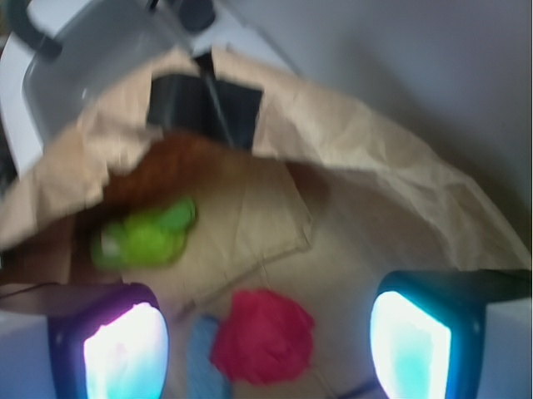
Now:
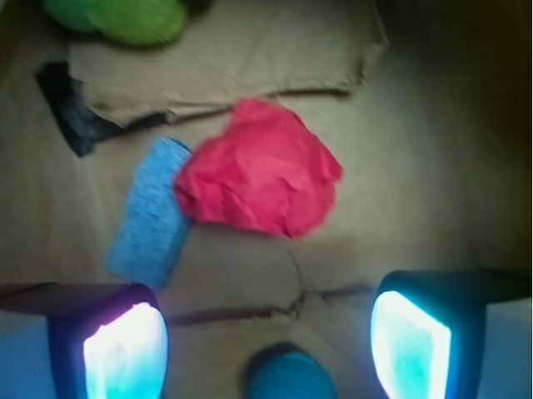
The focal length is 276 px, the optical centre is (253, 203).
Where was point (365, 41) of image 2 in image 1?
[303, 209]
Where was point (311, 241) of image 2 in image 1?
[319, 358]
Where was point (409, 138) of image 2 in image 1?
[361, 263]
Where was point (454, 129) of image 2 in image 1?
[389, 250]
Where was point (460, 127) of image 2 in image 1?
[393, 248]
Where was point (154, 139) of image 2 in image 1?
[190, 316]
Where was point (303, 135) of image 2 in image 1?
[276, 310]
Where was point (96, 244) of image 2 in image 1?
[174, 398]
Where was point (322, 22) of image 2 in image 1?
[271, 204]
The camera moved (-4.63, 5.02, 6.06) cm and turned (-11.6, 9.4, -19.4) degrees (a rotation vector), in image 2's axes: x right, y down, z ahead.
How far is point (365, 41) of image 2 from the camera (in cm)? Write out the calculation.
In image 1: (303, 209)
Lens distortion: too large to triangulate
Estimated depth ~ 12.5 cm
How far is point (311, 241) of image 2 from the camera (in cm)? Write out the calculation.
In image 1: (319, 358)
Lens distortion: small
Corrected for the turn = (319, 358) rotated by (11.6, -9.4, 19.4) degrees = (229, 295)
Disparity in x = 229 - 311 = -82 px
Pixels from centre = 229 - 253 = -24 px
Depth = (focal length * move right - pixels from centre * move ahead) / disparity = (276 * (-4.63) - (-24) * 6.06) / (-82) = (-1277.88 - (-145.44)) / (-82) = -1132.44 / (-82) = 13.8 cm
